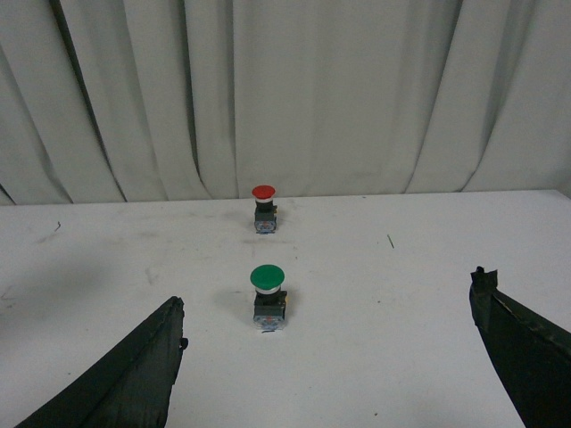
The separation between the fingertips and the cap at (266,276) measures 30.1 centimeters.
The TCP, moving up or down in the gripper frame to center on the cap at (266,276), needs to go 18.5 centimeters down.
